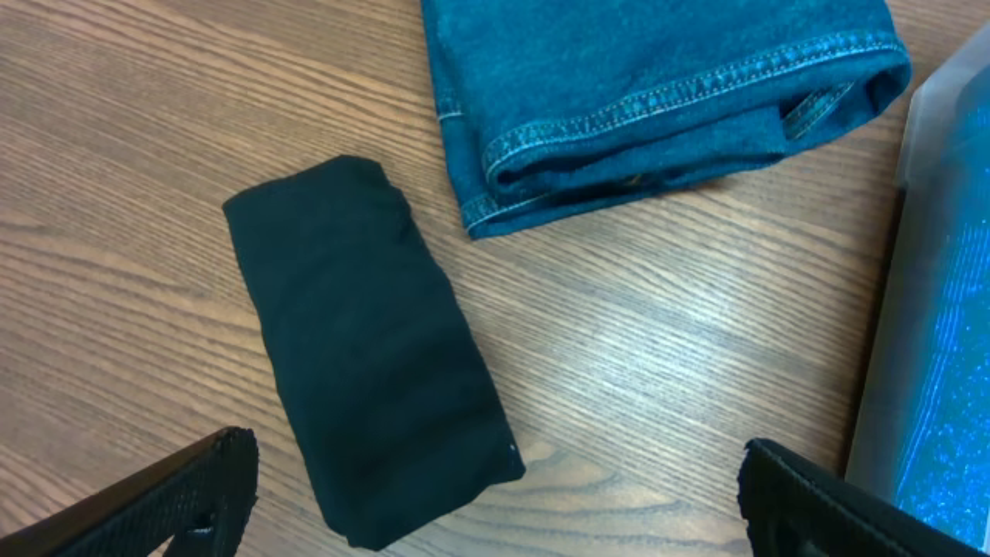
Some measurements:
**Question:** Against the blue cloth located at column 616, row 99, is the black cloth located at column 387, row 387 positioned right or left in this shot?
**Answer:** left

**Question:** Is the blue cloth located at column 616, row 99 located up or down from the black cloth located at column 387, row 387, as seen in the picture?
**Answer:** up

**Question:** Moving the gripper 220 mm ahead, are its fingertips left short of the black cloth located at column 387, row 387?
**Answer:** no

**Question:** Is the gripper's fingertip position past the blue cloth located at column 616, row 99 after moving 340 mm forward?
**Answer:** yes

